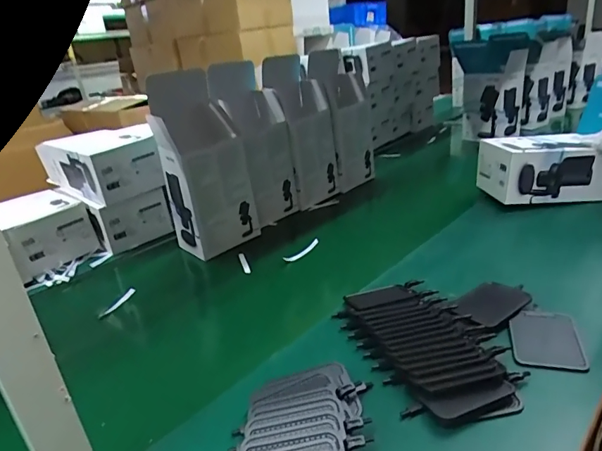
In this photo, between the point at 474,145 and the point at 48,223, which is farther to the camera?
the point at 474,145

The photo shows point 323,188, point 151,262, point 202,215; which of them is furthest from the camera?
point 323,188

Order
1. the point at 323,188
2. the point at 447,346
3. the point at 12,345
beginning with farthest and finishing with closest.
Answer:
the point at 323,188 > the point at 447,346 > the point at 12,345

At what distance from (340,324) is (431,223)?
788 millimetres

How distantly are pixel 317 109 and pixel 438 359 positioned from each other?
31.62 inches

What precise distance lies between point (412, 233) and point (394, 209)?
0.097 m

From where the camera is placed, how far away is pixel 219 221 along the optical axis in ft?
2.952

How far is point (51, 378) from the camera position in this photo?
1.166ft

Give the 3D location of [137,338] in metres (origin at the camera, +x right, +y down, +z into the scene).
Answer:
(-0.365, 0.252, 0.978)

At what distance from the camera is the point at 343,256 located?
48.49 inches

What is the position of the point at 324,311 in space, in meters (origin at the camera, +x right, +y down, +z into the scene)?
(0.071, 0.254, 1.287)

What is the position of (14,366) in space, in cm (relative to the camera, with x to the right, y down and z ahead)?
(-21.8, 10.7, 33.4)

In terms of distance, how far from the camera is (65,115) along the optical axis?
2.068 m

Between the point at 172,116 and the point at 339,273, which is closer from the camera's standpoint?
the point at 172,116

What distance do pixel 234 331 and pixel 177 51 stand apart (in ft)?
6.531

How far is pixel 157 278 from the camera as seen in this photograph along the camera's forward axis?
96.7 cm

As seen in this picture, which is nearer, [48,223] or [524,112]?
[48,223]

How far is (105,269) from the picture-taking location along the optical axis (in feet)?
3.105

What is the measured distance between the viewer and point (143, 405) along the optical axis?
0.973 metres

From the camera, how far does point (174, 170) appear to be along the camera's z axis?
0.872m

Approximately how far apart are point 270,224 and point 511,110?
0.929 meters

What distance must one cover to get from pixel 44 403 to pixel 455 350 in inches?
16.69

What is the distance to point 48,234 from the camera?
91.6 cm
